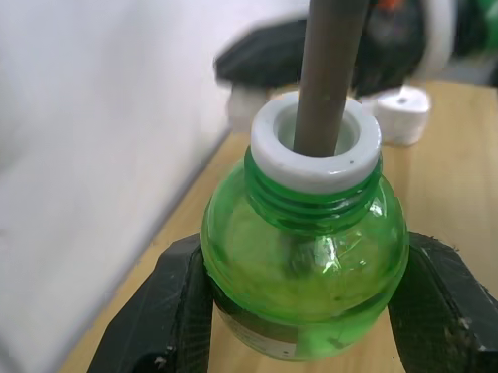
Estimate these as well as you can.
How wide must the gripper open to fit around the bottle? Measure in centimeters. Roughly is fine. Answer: 4
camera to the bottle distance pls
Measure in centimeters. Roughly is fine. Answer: 7
